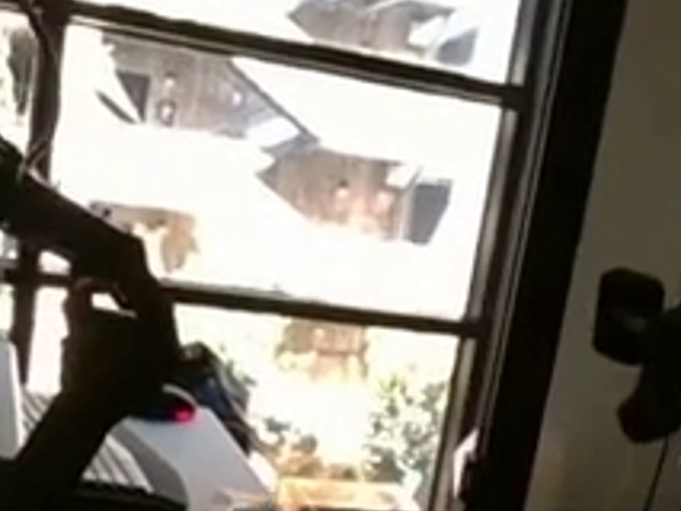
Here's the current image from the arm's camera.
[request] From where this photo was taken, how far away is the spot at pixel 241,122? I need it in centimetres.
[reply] 354.0
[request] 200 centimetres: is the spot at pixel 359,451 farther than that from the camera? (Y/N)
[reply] Y
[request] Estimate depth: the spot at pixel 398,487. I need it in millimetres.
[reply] 3797
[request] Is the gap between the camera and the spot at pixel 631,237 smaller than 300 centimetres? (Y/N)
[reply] N
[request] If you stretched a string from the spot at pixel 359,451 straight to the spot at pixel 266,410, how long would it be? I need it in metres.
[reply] 0.387
